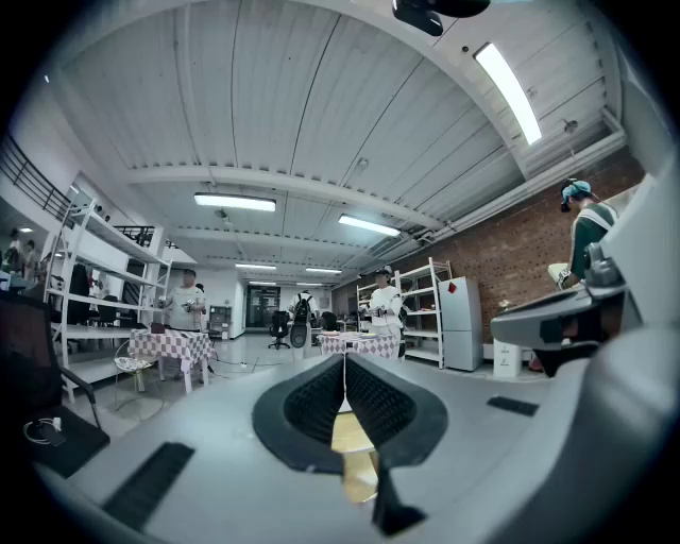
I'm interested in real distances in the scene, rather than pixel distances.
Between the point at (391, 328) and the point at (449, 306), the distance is 1.2 m.
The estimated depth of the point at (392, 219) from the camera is 3.1 m.
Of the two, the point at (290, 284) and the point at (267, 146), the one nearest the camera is the point at (267, 146).
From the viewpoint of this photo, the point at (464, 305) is 2.2 m away.
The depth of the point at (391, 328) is 2.0 m.
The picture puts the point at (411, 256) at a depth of 4.0 m.
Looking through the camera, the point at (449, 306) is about 2.4 m away.
